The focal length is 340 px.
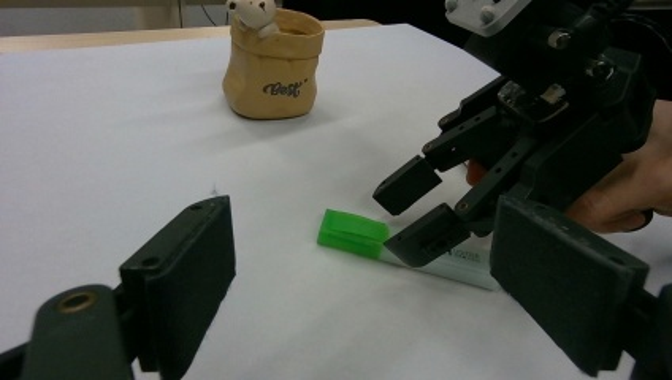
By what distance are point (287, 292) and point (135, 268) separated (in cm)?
12.8

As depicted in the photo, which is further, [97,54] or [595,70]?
[97,54]

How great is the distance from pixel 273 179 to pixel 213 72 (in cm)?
18.3

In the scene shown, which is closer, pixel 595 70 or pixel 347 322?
pixel 595 70

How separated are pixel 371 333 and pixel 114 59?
1.179 ft

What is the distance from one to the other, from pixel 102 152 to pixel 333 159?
168 millimetres

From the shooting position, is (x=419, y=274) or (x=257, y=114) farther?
(x=257, y=114)

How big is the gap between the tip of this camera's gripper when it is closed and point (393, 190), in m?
0.111

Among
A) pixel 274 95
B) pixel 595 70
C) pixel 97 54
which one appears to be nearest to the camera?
pixel 595 70

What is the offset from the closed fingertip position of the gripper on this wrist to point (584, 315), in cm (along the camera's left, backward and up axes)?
(-4.0, 4.4, -1.9)

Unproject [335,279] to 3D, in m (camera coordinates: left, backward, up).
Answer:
(-0.001, -0.196, -0.052)

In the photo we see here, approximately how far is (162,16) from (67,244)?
1.795 meters

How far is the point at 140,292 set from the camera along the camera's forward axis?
0.064m

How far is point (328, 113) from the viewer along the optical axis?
0.340 meters

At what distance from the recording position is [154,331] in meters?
0.065

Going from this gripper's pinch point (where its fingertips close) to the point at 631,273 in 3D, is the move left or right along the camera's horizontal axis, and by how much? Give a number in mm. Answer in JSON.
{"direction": "right", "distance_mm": 43}

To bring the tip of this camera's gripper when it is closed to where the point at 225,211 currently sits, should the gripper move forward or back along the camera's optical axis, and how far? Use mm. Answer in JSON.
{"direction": "back", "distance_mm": 21}

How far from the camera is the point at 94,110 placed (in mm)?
274

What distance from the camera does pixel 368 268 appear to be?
8.12 inches

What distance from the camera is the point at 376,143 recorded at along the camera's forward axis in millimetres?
314

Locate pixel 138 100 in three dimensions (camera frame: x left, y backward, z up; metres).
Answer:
(0.169, -0.295, 0.077)

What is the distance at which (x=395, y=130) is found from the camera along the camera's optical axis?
1.113ft

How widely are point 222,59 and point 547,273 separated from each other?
0.396 m

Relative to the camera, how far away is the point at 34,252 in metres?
0.174

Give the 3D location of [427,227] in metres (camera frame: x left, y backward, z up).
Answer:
(-0.047, -0.174, -0.019)

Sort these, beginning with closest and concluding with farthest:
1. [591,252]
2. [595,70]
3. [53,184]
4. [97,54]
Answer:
1. [591,252]
2. [595,70]
3. [53,184]
4. [97,54]

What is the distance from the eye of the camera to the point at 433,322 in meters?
0.187
